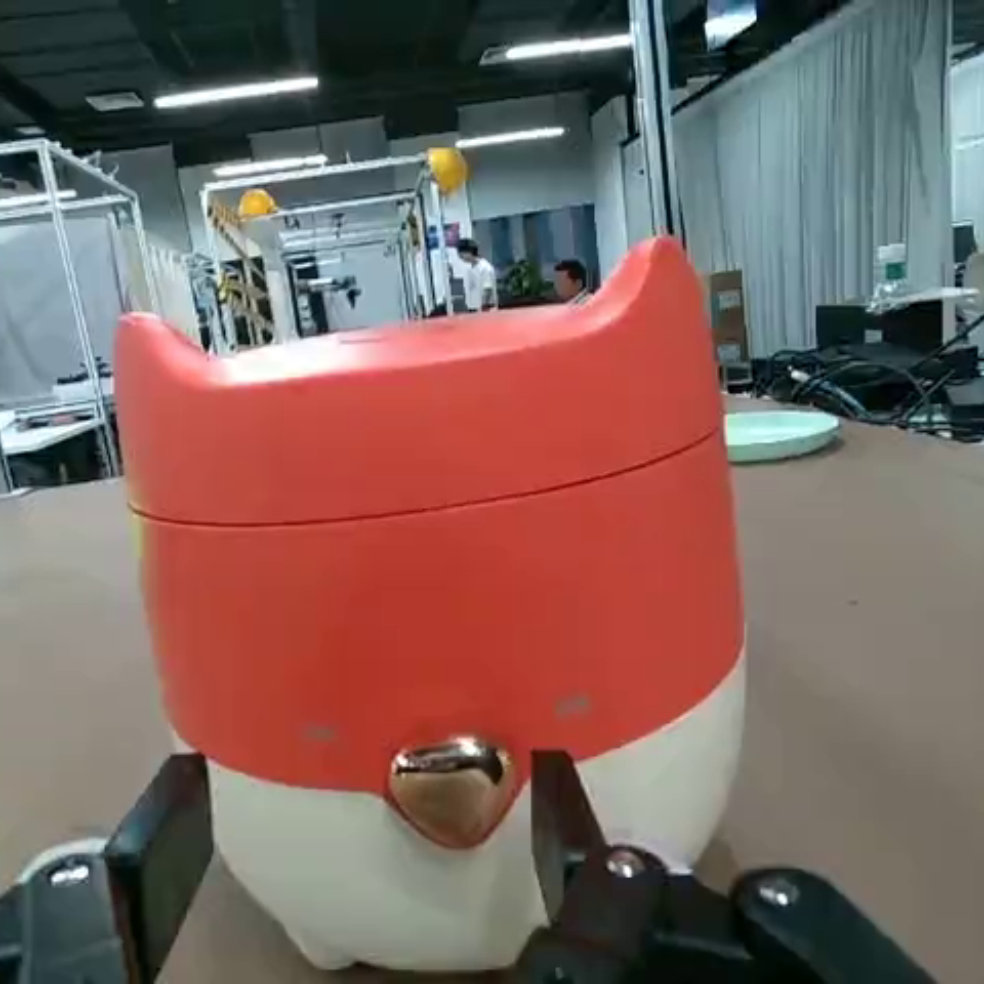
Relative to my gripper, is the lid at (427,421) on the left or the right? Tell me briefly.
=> To center on the lid at (427,421), the arm must translate right.
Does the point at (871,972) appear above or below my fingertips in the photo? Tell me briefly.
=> The point at (871,972) appears below the fingertips in the photo.
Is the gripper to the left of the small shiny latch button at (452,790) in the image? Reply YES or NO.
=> YES.
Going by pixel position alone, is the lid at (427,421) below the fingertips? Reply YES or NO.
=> NO.
